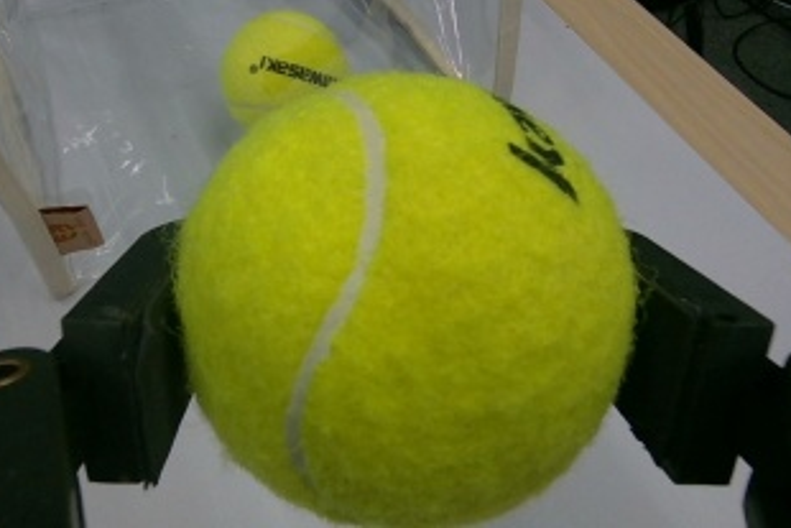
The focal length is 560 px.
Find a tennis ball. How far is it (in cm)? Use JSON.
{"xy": [284, 62], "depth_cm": 25.5}
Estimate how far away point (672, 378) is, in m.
0.072
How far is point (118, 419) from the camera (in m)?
0.066
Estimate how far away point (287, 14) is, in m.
0.269
